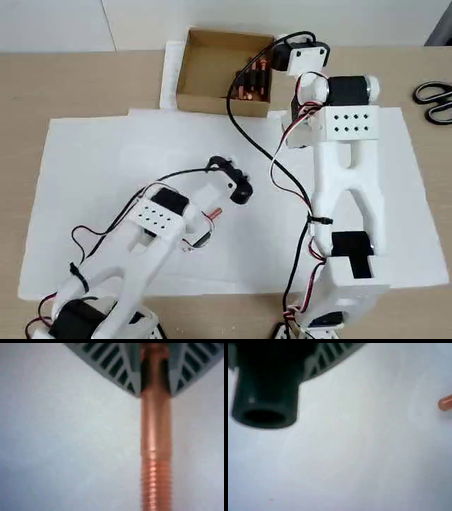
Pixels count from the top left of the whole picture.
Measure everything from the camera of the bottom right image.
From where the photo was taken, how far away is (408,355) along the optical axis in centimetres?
22.6

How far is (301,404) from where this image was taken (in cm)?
23.5

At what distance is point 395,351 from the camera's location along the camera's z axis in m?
0.223

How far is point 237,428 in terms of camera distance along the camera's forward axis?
0.774 ft

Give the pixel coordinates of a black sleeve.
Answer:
(264, 395)

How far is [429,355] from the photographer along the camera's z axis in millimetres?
228

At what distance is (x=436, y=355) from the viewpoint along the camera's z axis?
0.750 feet
